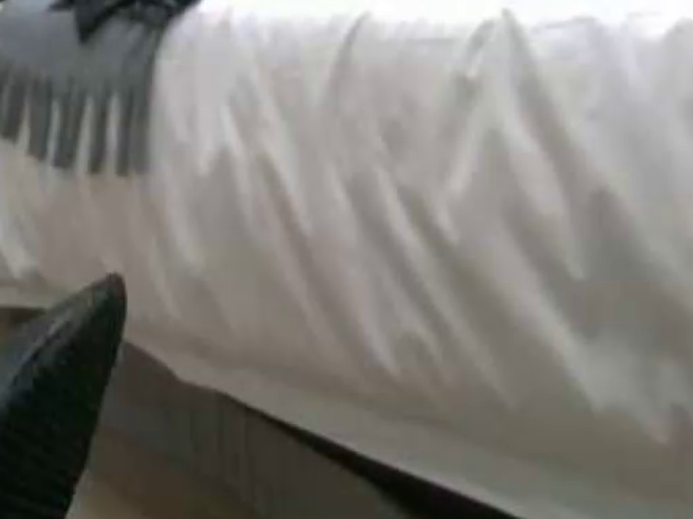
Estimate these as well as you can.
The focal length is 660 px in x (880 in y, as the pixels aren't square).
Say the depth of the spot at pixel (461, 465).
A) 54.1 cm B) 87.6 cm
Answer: A)
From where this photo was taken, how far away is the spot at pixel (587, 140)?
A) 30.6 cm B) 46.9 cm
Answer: B)
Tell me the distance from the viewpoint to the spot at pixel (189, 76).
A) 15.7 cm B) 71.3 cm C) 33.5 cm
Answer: B)
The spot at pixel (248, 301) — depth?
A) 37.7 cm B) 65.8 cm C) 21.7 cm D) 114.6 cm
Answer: B)
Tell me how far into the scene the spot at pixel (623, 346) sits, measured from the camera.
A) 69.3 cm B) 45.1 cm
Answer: B)
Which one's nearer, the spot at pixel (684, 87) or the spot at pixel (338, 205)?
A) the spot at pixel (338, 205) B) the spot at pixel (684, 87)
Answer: B)
